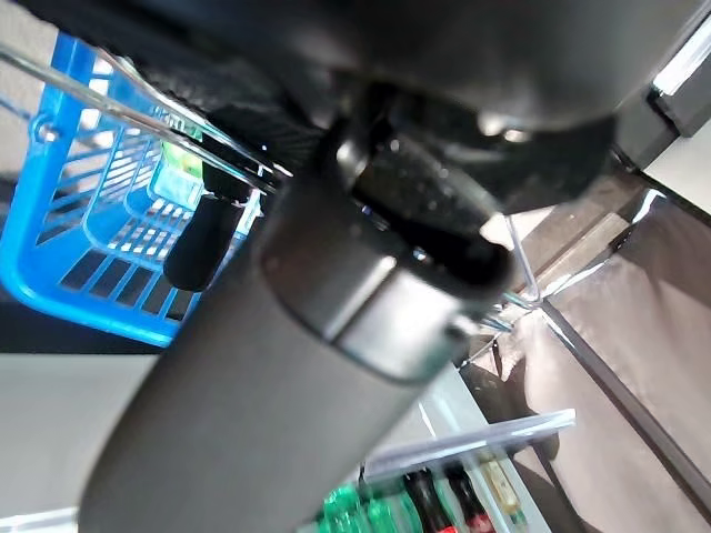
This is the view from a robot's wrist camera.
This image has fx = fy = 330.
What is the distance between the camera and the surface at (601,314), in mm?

It's about 1156 mm away.

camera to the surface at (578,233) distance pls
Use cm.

I'd say 107.7 cm.

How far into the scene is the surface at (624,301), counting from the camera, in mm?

1127 mm.

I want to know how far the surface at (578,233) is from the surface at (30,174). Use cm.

Around 127.0 cm, point to point.

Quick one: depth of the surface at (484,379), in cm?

Estimated at 143.9 cm.

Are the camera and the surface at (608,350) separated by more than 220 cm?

no

